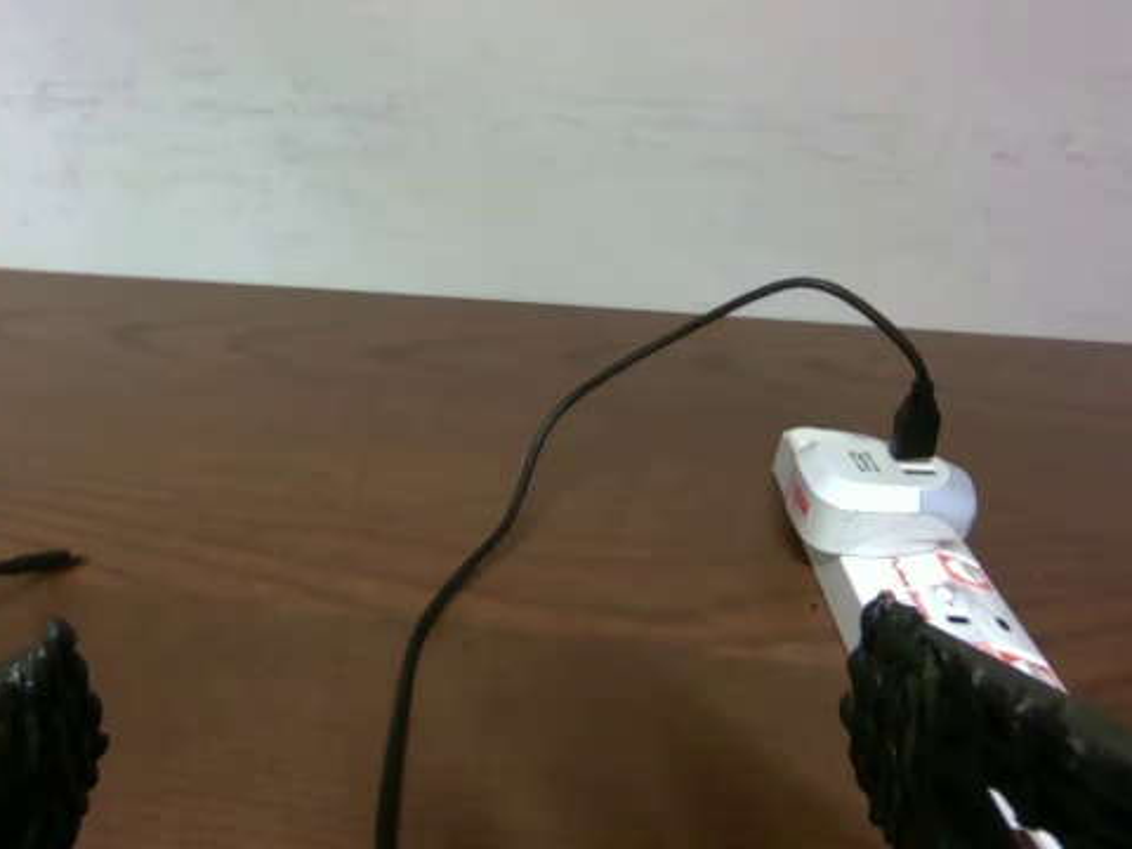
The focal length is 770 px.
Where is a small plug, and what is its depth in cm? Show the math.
Position in the image: (916, 423)
Edges: (910, 459), (925, 381)
Span in the image = √((925 − 910)² + (459 − 381)²) = 79 px
True span ≈ 3.5 cm
Distance = focal length × true span ÷ span in the image = 770 × 3.5 ÷ 79 = 34.1 cm
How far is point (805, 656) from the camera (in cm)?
30.8
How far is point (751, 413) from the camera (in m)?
0.47
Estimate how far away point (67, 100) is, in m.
0.58
